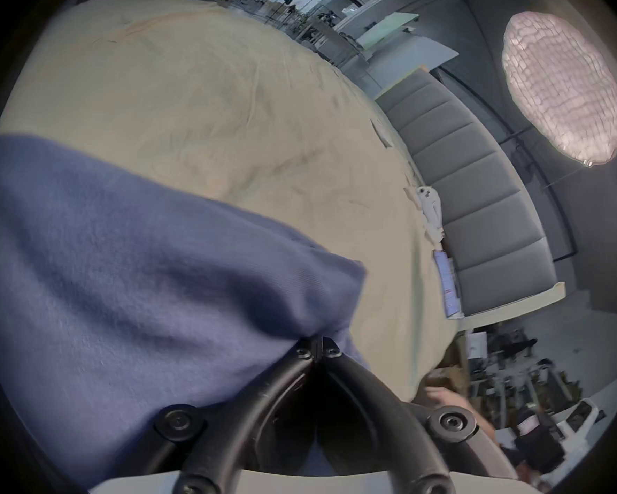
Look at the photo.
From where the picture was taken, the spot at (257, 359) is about 0.07m away.
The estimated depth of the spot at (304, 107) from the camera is 0.24m.
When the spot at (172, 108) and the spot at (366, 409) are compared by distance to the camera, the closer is the spot at (366, 409).
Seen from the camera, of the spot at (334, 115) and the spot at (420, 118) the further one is the spot at (420, 118).
